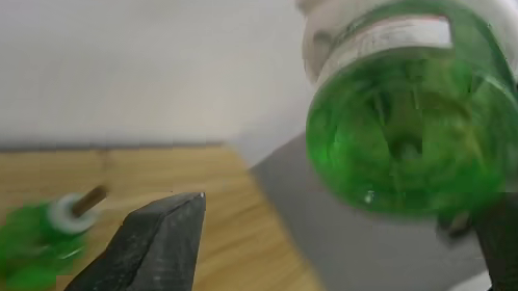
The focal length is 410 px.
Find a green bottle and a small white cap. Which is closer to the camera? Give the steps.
Green bottle: at (415, 133), depth ~ 8.2 cm
Small white cap: at (59, 212), depth ~ 20.2 cm
Compare the depths: 8.2 < 20.2
Closer to the camera: green bottle
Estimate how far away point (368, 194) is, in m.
0.094
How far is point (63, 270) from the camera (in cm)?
22.0
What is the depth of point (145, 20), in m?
0.229
